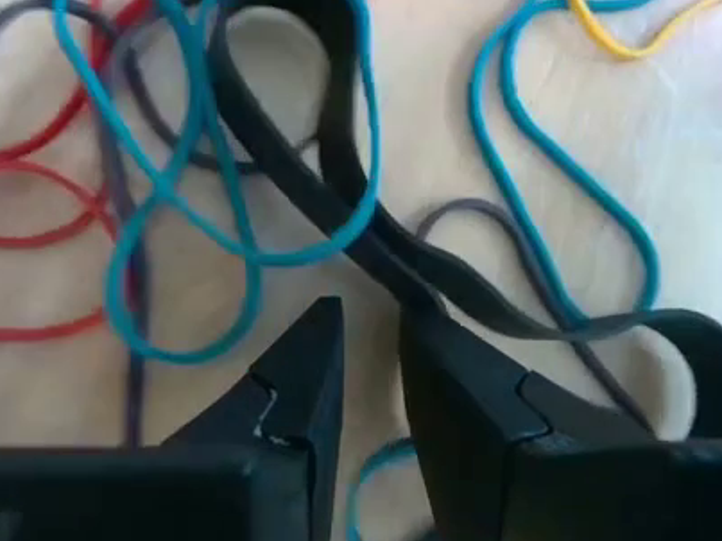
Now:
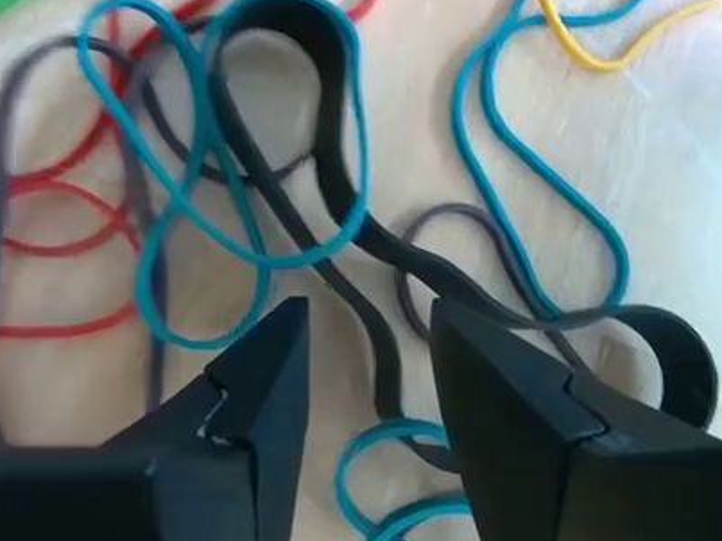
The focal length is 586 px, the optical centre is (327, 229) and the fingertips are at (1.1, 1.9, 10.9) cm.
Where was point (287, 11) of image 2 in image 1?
out of view
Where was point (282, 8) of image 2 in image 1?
out of view
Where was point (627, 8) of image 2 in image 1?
out of view
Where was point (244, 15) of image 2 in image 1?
out of view
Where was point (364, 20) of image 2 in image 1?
out of view
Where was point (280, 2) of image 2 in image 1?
out of view
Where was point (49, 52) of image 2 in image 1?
[18, 14]
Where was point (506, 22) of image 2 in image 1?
[526, 4]
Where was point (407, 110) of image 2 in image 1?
[420, 95]
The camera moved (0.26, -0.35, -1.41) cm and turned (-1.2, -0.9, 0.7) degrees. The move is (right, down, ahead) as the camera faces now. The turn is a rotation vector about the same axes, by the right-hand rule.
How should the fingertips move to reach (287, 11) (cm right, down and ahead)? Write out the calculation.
Match in image 1: out of view, so can't triangulate
Estimated depth ~ 13.0 cm
Right of the camera = (x - centre x) * depth / focal length = (287 - 327) * 13.0 / 586 = -0.9 cm
Down from the camera = (y - centre y) * depth / focal length = (11 - 229) * 13.0 / 586 = -4.8 cm
Offset = (right, down, depth) - fingertips = (-0.9, -4.8, 13.0) - (1.1, 1.9, 10.9) = (-2.0, -6.7, 2.1) cm
Between the fingers? no
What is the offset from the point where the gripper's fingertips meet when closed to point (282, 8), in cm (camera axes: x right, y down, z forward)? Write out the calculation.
Match in image 1: out of view, so can't triangulate
Estimated depth ~ 12.9 cm
Right of the camera = (x - centre x) * depth / focal length = (282 - 327) * 12.9 / 586 = -1.0 cm
Down from the camera = (y - centre y) * depth / focal length = (8 - 229) * 12.9 / 586 = -4.9 cm
Offset = (right, down, depth) - fingertips = (-1.0, -4.9, 12.9) - (1.1, 1.9, 10.9) = (-2.1, -6.8, 2.0) cm
Between the fingers? no
